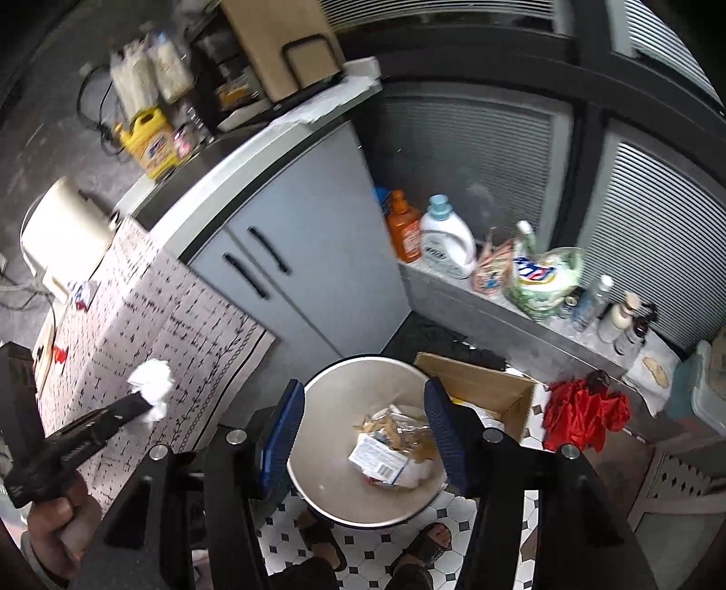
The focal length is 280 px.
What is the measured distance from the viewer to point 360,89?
0.422 metres

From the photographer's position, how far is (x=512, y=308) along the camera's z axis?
2.273 ft

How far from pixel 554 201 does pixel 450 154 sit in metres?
0.266

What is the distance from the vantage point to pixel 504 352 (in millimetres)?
913

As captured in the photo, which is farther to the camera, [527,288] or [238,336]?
[527,288]

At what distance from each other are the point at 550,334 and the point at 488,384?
0.236 meters

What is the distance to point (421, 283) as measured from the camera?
2.957ft

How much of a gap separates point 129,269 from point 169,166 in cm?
50.0

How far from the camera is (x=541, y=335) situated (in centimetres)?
67.9

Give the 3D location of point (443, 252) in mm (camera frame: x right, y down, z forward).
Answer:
(217, -158, 726)

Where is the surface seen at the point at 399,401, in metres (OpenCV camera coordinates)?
(0.068, 0.168, 0.498)

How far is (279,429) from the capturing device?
3.37 inches

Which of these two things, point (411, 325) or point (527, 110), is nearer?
point (527, 110)

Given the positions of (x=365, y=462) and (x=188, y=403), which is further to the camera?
(x=365, y=462)

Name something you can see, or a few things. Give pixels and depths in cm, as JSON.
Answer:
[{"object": "towel", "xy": [154, 386], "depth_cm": 16.3}, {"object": "patterned cloth", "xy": [182, 336], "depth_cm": 38.1}, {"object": "white printed wrapper", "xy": [381, 456], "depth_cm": 49.3}]

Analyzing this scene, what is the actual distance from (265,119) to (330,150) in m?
0.157

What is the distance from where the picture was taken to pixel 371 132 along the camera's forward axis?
0.645 meters

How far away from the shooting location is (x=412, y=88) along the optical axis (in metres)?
0.458
